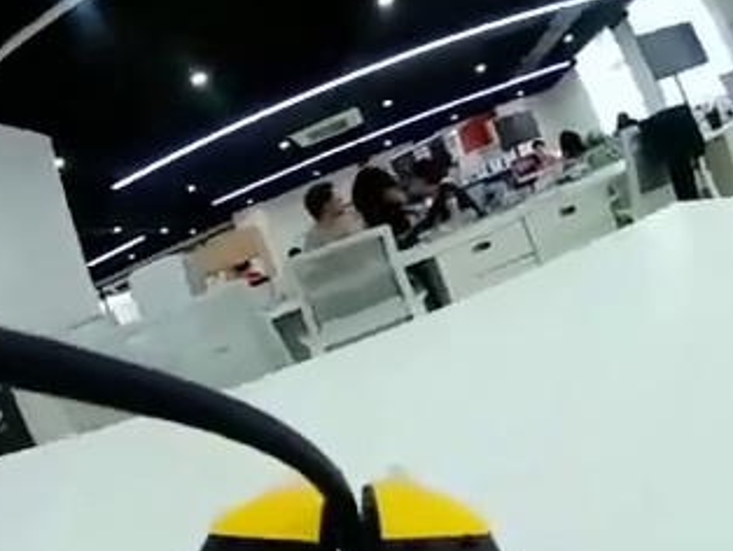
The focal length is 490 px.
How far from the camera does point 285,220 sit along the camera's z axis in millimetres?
4925

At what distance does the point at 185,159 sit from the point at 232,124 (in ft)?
2.003

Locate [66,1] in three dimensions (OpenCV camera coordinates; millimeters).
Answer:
(-1555, -1407, 1922)

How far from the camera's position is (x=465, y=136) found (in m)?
5.041

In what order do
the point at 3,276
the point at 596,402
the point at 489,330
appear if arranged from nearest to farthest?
the point at 596,402 → the point at 489,330 → the point at 3,276

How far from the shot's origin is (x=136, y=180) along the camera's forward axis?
464.2 cm

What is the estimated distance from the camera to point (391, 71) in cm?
452.6

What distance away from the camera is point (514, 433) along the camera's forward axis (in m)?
0.270

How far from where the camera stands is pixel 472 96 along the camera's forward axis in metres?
4.770

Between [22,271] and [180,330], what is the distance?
210.9 centimetres

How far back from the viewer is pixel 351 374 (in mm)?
558

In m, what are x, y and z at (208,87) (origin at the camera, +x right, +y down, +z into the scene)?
(-1.420, -1.689, 4.073)

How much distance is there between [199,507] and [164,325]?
26.49 inches

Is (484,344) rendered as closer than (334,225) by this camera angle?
Yes

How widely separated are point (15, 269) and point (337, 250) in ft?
6.230

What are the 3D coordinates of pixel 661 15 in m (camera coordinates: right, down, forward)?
(3.591, -3.029, 4.530)

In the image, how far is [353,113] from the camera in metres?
4.693

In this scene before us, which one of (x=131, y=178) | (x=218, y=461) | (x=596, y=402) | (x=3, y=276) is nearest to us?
(x=596, y=402)

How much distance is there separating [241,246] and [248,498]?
2.571 m

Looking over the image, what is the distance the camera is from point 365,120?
477.6cm

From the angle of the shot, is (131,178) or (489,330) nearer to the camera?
(489,330)

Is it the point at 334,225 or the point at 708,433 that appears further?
the point at 334,225

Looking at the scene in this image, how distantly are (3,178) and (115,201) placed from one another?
2.380 meters
